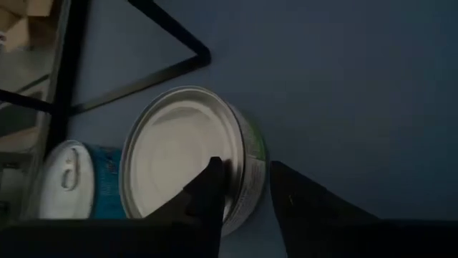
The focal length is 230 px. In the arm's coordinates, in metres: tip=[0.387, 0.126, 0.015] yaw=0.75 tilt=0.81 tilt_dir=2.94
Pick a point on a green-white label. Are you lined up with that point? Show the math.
Green-white label: at (254, 163)
Where the gripper would land, going straight down: (251, 171)
Error right in the image ≈ 0.005 m
Error up in the image ≈ 0.002 m
Image right, in the arm's axes = (cos(yaw), sin(yaw)) = (cos(0.75), sin(0.75)) = (0.732, 0.682)
Image up, in the arm's axes = (-sin(yaw), cos(yaw)) = (-0.682, 0.732)
Move = error right × image right + error up × image up = 0.005 × (0.732, 0.682) + 0.002 × (-0.682, 0.732) = (0.002, 0.005) m
Goal = tip + move = (0.387, 0.126) + (0.002, 0.005) = (0.389, 0.131) m
Distance to move = √(0.002² + 0.005²) = 0.005 m
Lined up (within 0.02 m)? 0.005 < 0.02, so yes
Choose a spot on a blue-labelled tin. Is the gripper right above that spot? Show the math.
Blue-labelled tin: at (79, 190)
Where the gripper would land, going straight down: (251, 171)
Error right in the image ≈ -0.123 m
Error up in the image ≈ -0.007 m
Image right, in the arm's axes = (cos(yaw), sin(yaw)) = (cos(0.75), sin(0.75)) = (0.732, 0.682)
Image up, in the arm's axes = (-sin(yaw), cos(yaw)) = (-0.682, 0.732)
Move = error right × image right + error up × image up = -0.123 × (0.732, 0.682) + (-0.007) × (-0.682, 0.732) = (-0.085, -0.089) m
Goal = tip + move = (0.387, 0.126) + (-0.085, -0.089) = (0.302, 0.037) m
Distance to move = √((-0.085)² + (-0.089)²) = 0.123 m
Lined up (within 0.02 m)? 0.123 ≥ 0.02, so no
